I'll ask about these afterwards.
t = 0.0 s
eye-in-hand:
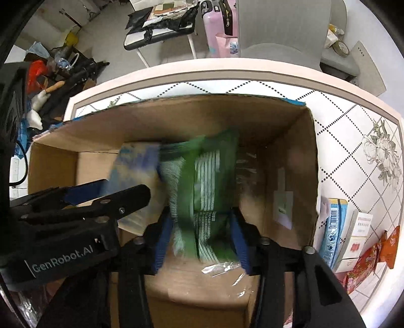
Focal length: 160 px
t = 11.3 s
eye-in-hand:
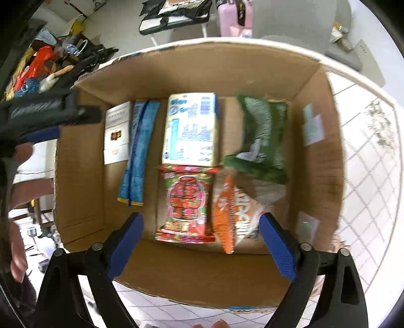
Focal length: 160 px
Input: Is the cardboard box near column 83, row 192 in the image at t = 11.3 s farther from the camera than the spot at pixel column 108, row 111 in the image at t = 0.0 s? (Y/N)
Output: Y.
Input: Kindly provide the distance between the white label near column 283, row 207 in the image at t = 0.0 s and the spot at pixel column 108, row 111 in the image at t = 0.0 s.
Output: 16.3 centimetres.
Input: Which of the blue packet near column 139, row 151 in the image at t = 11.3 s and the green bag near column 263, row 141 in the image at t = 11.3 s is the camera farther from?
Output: The blue packet.
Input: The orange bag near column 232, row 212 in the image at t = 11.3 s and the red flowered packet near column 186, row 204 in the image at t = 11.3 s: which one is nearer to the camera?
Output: The orange bag.
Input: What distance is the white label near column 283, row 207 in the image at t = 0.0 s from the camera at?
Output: 12.2 centimetres.
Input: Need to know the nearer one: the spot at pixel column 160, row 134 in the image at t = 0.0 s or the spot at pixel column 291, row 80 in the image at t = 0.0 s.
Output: The spot at pixel column 160, row 134 in the image at t = 0.0 s.
